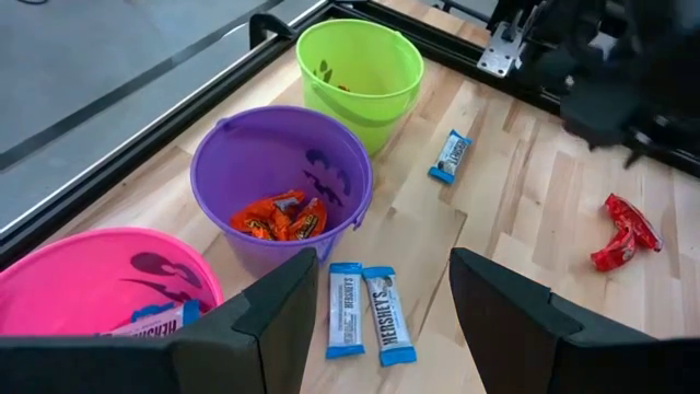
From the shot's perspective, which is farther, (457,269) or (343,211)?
(343,211)

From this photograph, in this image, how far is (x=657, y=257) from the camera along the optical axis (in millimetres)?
446

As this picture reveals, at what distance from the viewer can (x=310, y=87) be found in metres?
0.37

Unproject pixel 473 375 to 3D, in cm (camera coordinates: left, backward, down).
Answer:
(-11.3, -33.1, 16.5)

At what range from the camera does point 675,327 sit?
392mm

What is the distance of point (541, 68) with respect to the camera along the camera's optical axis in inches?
14.38

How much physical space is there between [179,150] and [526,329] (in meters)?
0.44

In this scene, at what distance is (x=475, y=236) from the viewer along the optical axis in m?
0.42

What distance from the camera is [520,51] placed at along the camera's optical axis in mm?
633

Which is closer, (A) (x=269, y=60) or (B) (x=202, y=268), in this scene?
(B) (x=202, y=268)

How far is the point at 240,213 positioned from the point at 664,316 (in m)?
0.48

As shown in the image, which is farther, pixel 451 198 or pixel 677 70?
pixel 451 198

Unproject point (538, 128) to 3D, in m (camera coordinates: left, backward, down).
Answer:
(-0.293, -0.557, -0.113)

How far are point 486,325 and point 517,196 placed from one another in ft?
1.42

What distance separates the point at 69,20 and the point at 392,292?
7.797 ft

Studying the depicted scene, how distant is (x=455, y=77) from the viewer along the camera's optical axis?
1.977 feet

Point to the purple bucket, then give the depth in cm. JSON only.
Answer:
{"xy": [219, 174], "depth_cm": 31.9}

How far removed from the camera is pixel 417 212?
1.407ft
